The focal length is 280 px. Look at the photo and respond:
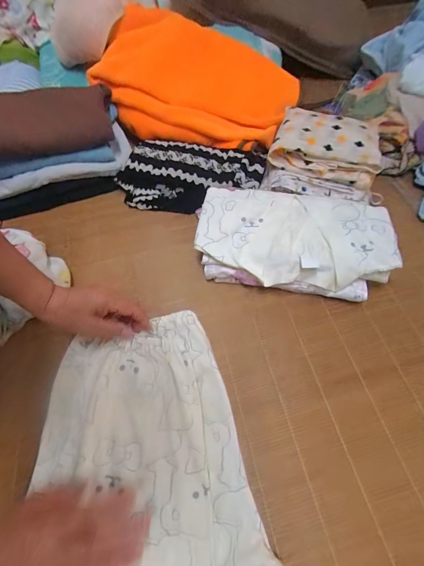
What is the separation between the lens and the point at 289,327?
449mm

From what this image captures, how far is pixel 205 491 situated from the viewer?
1.105ft

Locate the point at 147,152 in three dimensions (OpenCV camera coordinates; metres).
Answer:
(-0.141, -0.285, 0.618)

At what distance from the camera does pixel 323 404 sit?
389mm

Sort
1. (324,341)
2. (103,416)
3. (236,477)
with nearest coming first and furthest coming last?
(236,477) < (103,416) < (324,341)

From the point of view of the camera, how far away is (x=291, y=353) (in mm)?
428

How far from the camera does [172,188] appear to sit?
1.956 feet

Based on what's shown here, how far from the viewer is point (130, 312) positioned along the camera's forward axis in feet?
1.324

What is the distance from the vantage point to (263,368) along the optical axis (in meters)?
0.422

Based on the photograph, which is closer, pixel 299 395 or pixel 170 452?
pixel 170 452

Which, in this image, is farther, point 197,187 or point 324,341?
point 197,187

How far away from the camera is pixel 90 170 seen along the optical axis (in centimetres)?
59.0

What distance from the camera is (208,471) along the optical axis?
0.350 meters

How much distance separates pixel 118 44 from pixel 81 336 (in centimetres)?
89.0

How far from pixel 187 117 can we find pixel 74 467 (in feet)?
2.251

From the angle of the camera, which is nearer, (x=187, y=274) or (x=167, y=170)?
(x=187, y=274)

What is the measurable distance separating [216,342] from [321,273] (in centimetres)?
20.1

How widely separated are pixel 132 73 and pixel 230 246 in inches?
31.04

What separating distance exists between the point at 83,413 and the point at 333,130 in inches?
26.27

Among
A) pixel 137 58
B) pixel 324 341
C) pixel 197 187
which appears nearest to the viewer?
pixel 324 341

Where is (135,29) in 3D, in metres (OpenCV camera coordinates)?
(-0.210, -0.701, 0.784)

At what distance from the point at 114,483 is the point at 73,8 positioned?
924mm

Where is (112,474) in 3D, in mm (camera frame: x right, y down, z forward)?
(-122, 235, 348)
